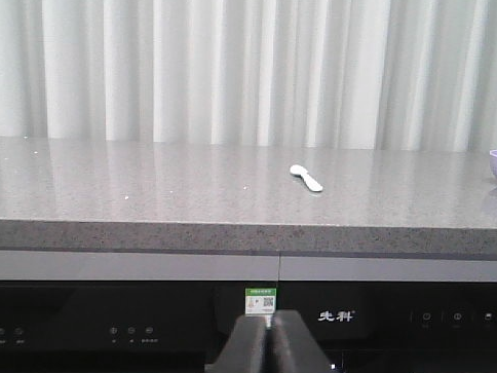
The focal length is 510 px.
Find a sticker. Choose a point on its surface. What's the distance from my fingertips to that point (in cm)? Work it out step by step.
Where the fingertips would meet: pixel (266, 346), depth ~ 12.0 cm
Sticker: pixel (259, 299), depth ~ 69.7 cm
Forward = object depth - fingertip depth = 69.7 - 12.0 = 57.7 cm
Right of the fingertips ~ -0.9 cm
Down from the fingertips ~ 8.1 cm
Straight-line distance = sqrt(forward**2 + right**2 + down**2) = sqrt(57.7**2 + (-0.9)**2 + 8.1**2) = 58.3 cm
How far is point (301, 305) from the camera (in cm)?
70.1
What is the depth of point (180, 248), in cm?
66.4
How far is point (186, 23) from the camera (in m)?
1.209
